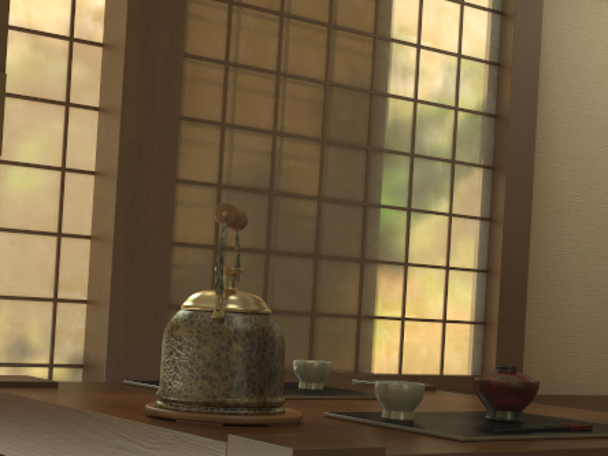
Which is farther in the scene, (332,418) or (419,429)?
(332,418)

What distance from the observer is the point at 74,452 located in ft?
5.59

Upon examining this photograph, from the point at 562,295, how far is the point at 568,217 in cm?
40

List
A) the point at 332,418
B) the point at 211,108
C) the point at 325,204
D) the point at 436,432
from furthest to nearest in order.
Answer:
the point at 325,204 → the point at 211,108 → the point at 332,418 → the point at 436,432

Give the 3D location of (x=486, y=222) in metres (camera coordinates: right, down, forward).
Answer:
(0.88, -0.03, 5.84)

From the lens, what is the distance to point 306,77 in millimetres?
5211

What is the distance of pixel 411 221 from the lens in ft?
18.2

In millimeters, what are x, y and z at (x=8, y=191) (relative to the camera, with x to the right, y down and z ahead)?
(-1095, -136, 4540)

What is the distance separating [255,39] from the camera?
200 inches

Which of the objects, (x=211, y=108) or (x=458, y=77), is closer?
(x=211, y=108)

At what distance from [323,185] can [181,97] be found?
779 mm

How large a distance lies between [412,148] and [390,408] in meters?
3.88

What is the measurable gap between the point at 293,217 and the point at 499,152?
1.23 m

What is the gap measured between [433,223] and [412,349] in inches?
23.3

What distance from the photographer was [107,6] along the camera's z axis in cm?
476

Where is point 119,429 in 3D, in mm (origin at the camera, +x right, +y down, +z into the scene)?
(-244, 267, 1603)

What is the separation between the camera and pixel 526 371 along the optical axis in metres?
5.96

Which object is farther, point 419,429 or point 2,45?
point 2,45

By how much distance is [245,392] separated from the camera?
1.61 meters

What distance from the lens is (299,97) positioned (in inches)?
204

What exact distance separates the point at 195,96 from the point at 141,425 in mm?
3435

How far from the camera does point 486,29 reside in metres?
5.86

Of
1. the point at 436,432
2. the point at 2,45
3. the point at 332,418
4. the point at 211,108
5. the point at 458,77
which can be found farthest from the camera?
the point at 458,77
